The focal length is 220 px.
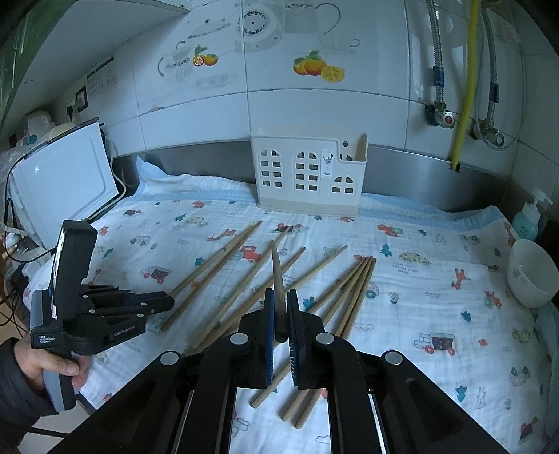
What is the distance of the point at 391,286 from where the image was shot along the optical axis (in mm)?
254

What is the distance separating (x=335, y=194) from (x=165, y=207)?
36.7 centimetres

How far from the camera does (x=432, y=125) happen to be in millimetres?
348

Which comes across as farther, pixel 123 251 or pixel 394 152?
pixel 394 152

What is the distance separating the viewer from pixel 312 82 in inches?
14.62

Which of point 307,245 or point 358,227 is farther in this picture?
point 358,227

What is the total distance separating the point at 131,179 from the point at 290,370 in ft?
2.288

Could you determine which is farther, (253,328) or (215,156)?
(215,156)

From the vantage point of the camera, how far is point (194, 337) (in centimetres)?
20.9

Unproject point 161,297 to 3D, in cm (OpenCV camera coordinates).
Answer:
(-14.1, 8.2, 23.2)

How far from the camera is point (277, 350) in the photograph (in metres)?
0.196

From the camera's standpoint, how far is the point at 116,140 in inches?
21.16

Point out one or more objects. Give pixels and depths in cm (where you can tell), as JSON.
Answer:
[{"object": "white appliance", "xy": [60, 185]}, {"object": "holder", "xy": [307, 174], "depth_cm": 35.8}, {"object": "soap bottle", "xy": [529, 218]}, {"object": "white bowl", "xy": [533, 280]}]

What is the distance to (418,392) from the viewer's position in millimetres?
47

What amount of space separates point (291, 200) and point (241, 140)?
190 millimetres

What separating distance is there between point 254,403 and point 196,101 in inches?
21.96

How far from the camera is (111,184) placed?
520mm

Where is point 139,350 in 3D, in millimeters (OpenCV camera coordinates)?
(-159, 138, 187)
